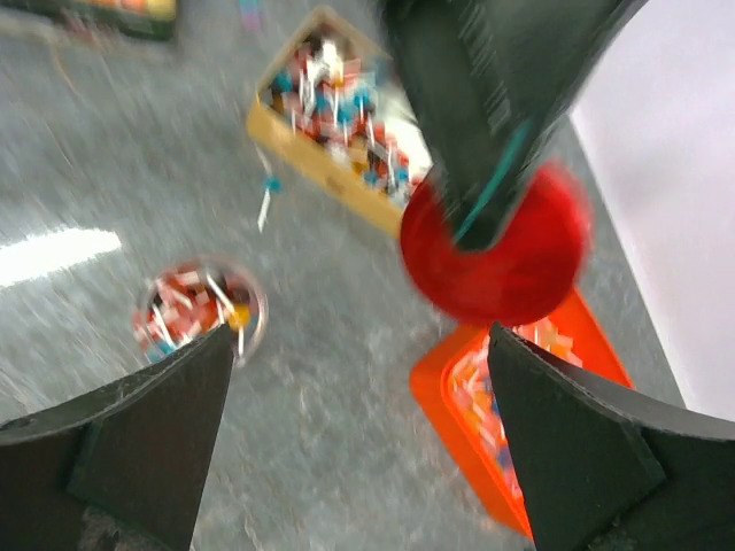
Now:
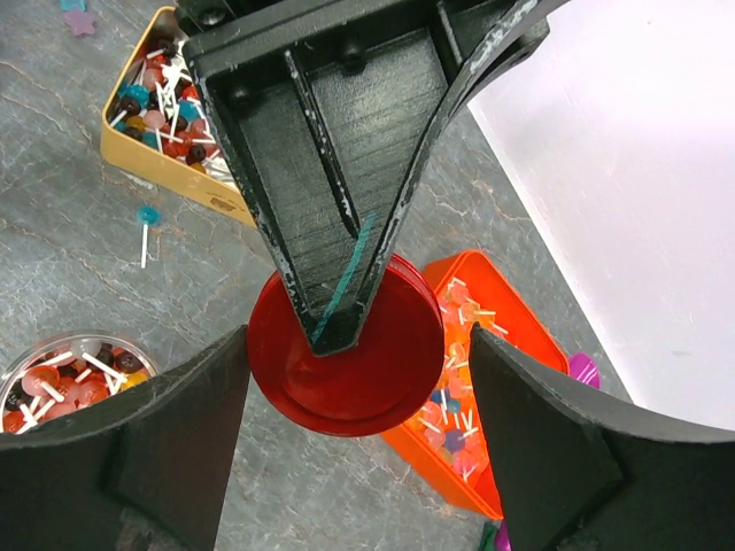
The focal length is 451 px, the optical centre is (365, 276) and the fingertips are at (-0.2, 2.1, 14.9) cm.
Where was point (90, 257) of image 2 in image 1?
[219, 209]
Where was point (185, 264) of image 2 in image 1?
[293, 232]
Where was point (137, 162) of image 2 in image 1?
[272, 137]
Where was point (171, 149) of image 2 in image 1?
[302, 130]
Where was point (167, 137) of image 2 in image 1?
[300, 119]
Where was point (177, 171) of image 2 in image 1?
[303, 150]
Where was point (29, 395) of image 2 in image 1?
[161, 299]
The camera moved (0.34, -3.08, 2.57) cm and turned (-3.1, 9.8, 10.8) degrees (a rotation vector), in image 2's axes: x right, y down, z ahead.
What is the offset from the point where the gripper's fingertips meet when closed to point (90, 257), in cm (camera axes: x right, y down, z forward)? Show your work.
Same point in image 1: (219, 209)
Lens distortion: small
Corrected for the turn = (219, 209) rotated by (3.1, -9.8, -10.8) degrees = (113, 217)
Parallax in y = 217 - 257 = -40 px
Pixels from centre = 217 - 276 = -59 px
Depth = (focal length * move down - pixels from centre * move ahead) / parallax = (451 * (-3.08) - (-59) * 2.57) / (-40) = (-1389.08 - (-151.63)) / (-40) = -1237.45 / (-40) = 30.9 cm
Right of the camera ≈ -19.1 cm
Down from the camera ≈ -1.3 cm
Offset = (right, down, depth) - fingertips = (-19.1, -1.3, 30.9) - (-0.2, 2.1, 14.9) = (-18.9, -3.4, 16.0) cm
If I closed now, would that point be between the fingertips? no
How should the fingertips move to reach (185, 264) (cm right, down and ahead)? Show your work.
Same point in image 1: (293, 232)
Lens distortion: small
Corrected for the turn = (293, 232) rotated by (3.1, -9.8, -10.8) degrees = (201, 227)
Parallax in y = 227 - 264 = -37 px
Pixels from centre = 227 - 276 = -49 px
Depth = (focal length * move down - pixels from centre * move ahead) / parallax = (451 * (-3.08) - (-49) * 2.57) / (-37) = (-1389.08 - (-125.93)) / (-37) = -1263.15 / (-37) = 34.1 cm
Right of the camera = (x - centre x) * depth / focal length = (185 - 365) * 34.1 / 451 = -13.6 cm
Down from the camera = (y - centre y) * depth / focal length = (264 - 276) * 34.1 / 451 = -0.9 cm
Offset = (right, down, depth) - fingertips = (-13.6, -0.9, 34.1) - (-0.2, 2.1, 14.9) = (-13.4, -3.0, 19.2) cm
If I closed now, would that point be between the fingertips? no
